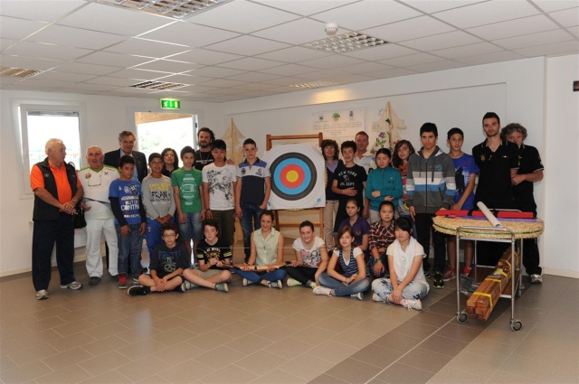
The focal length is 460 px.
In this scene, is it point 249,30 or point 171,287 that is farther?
point 171,287

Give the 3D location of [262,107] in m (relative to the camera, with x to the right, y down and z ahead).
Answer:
(-0.48, -1.51, 8.29)

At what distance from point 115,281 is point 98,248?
46 centimetres

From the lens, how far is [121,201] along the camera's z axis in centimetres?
535

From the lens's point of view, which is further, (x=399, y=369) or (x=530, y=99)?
(x=530, y=99)

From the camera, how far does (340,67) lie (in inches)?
223

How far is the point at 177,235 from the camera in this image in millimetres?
5242

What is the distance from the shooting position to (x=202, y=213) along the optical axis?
5734 millimetres

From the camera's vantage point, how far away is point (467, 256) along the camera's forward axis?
5469 mm

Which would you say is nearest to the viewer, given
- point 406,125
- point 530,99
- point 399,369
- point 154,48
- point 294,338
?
point 399,369

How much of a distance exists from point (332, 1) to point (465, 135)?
3407 millimetres

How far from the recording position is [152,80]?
20.4 ft

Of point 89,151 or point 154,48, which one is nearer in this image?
point 154,48

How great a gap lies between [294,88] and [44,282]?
14.6 feet

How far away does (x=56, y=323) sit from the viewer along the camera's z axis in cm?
423

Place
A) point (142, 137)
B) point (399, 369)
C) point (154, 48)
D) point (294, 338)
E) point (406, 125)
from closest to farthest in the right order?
point (399, 369) → point (294, 338) → point (154, 48) → point (406, 125) → point (142, 137)

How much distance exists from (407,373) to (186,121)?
686 centimetres

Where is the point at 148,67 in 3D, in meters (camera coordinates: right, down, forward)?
(-1.62, -1.43, 5.29)

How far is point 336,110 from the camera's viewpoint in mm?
7355

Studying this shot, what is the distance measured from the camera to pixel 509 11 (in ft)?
11.7

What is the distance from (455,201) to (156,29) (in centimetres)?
367

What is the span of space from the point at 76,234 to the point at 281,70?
3501mm

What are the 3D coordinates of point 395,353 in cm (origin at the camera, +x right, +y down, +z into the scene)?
(78, 118, 336)
